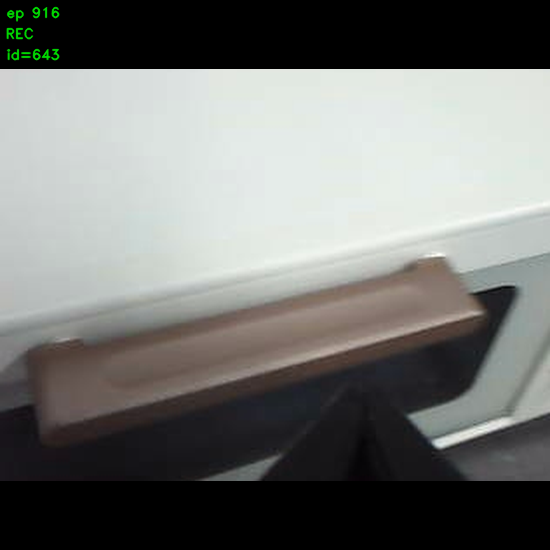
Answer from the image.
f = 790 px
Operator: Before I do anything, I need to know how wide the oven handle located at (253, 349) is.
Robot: 2.5 cm
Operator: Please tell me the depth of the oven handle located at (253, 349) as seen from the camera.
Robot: 22.7 cm
